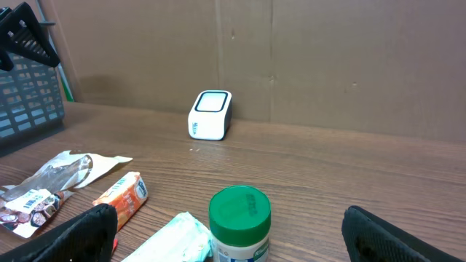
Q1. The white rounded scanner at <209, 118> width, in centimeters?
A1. 10.1 cm or so.

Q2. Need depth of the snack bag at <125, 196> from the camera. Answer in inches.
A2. About 13.1 in from the camera.

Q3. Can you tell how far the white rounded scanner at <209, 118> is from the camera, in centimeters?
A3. The camera is 54.4 cm from the white rounded scanner at <209, 118>.

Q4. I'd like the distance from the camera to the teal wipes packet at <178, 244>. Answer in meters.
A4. I'd estimate 0.267 m.

